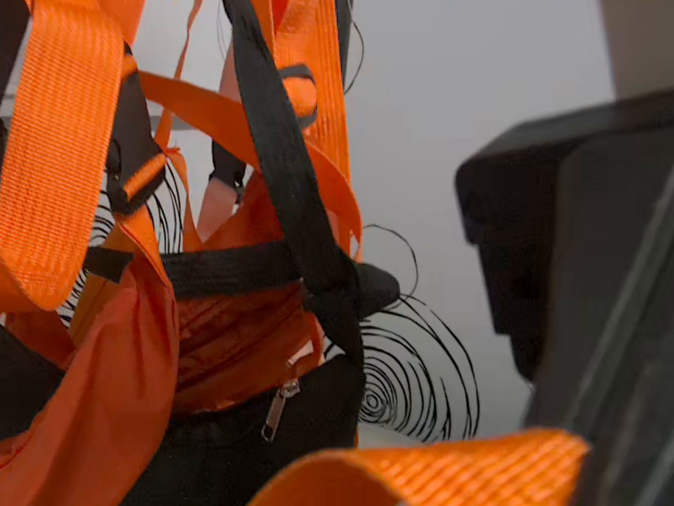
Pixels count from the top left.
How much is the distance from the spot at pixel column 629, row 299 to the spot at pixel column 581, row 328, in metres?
0.007 meters
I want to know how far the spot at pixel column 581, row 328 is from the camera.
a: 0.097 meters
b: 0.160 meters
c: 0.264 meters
a
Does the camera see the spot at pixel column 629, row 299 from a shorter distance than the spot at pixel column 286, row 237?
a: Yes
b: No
a
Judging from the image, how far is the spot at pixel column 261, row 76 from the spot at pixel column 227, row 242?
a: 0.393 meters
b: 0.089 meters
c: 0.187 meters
b
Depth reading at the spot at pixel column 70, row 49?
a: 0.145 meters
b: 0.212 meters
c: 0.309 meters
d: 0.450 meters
b
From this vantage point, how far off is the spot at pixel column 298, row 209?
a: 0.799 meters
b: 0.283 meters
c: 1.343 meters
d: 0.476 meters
b
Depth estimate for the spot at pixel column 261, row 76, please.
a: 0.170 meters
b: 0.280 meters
b
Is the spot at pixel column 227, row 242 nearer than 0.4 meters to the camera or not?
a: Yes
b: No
a
